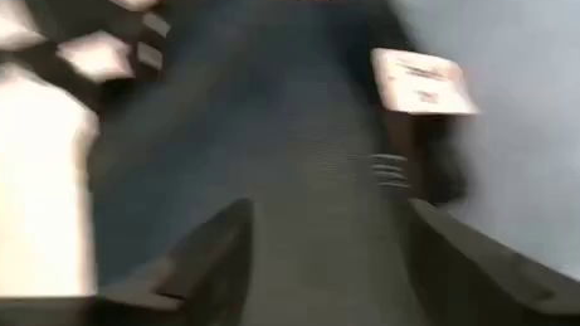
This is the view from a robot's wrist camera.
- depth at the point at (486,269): 0.067 m
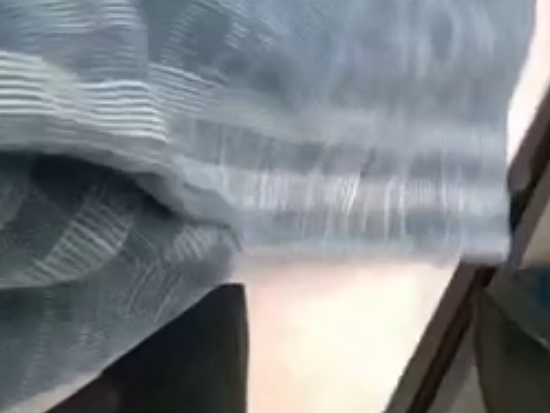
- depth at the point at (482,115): 0.205 m
